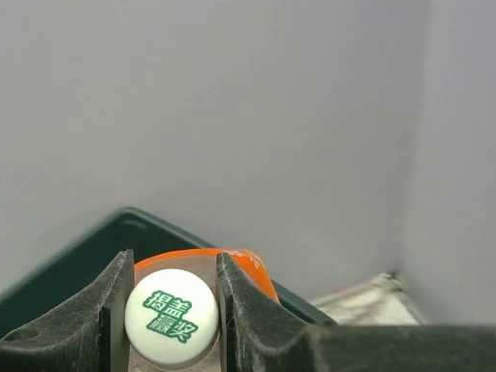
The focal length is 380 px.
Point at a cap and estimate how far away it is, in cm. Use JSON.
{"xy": [170, 309], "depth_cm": 11.8}
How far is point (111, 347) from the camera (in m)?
0.096
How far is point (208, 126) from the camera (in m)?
0.475
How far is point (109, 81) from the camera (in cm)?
42.1
